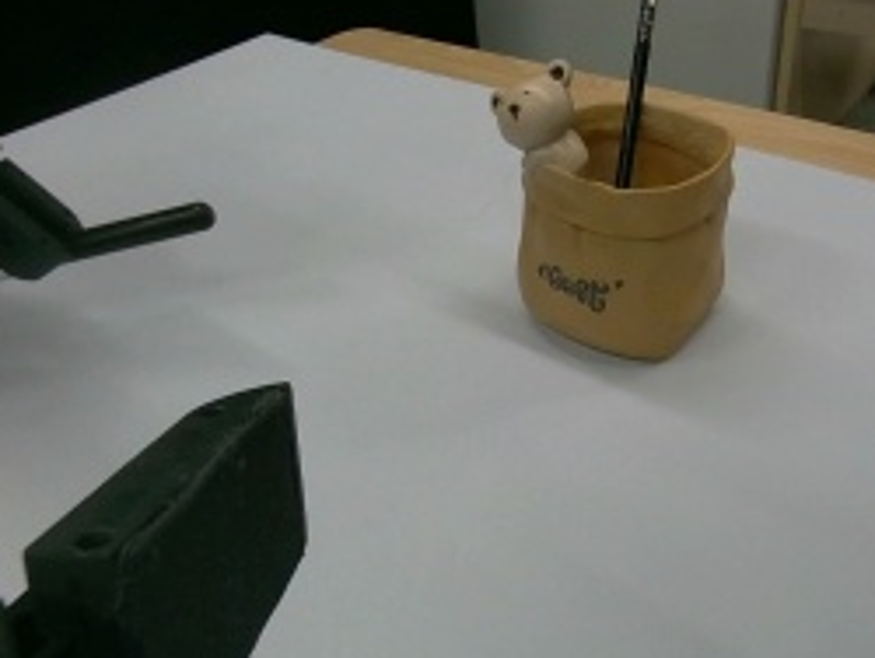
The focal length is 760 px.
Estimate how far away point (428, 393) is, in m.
0.298
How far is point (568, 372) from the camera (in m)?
0.302
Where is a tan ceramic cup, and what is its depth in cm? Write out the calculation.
Position in the image: (617, 246)
Opposite edges: (522, 219), (724, 241)
Apparent size = sqrt((724 - 522)**2 + (241 - 219)**2) = 203 px
Physical size ~ 7.6 cm
Distance from the camera = focal length * physical size / apparent size = 760 * 7.6 / 203 = 28.5 cm
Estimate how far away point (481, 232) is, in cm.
38.4
